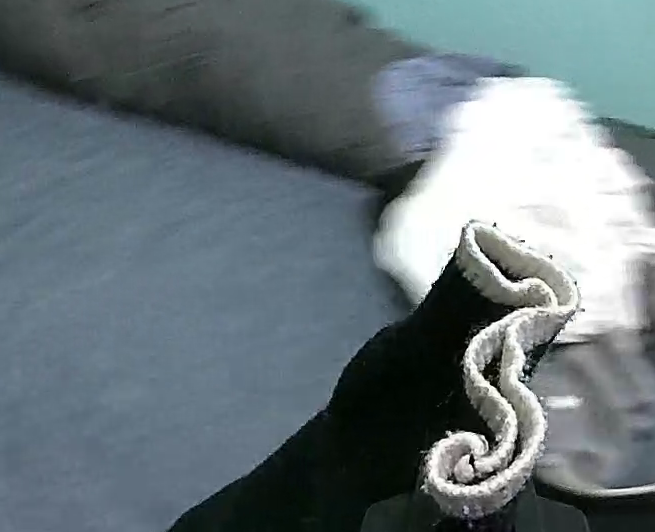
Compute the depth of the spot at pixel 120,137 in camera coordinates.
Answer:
That's 28.1 inches.
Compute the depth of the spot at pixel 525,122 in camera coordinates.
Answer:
That's 31.6 inches.
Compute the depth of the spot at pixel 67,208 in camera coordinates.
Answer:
That's 23.1 inches.
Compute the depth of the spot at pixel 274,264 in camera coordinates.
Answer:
That's 24.7 inches.
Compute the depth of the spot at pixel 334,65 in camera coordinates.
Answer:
That's 30.0 inches.
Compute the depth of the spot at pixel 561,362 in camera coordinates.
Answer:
That's 23.0 inches.
